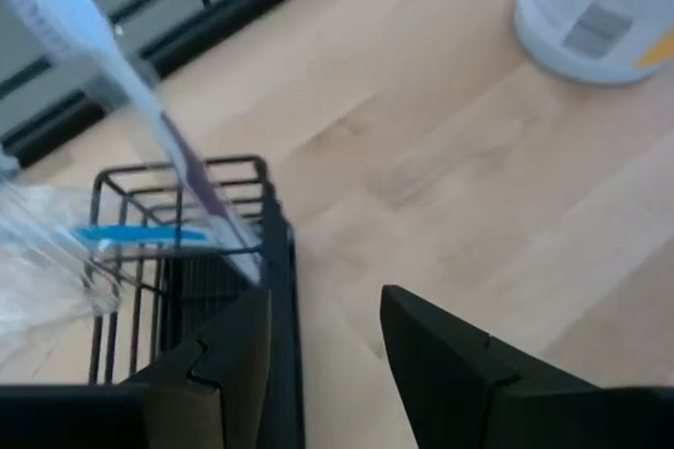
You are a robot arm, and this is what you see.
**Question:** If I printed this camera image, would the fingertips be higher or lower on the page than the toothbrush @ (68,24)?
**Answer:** lower

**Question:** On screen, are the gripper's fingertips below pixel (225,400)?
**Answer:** no

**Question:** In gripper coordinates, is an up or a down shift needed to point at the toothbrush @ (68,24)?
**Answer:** up

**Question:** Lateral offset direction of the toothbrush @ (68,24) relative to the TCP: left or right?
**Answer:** left

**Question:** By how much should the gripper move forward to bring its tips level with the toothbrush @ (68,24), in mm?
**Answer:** 17 mm

